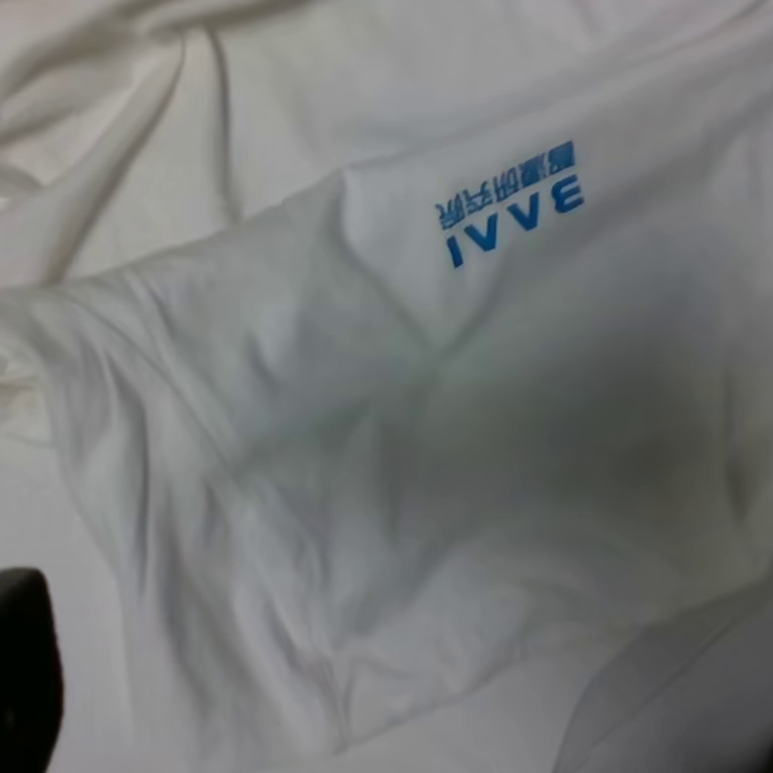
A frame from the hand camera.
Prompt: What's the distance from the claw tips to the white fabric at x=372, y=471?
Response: 204 mm

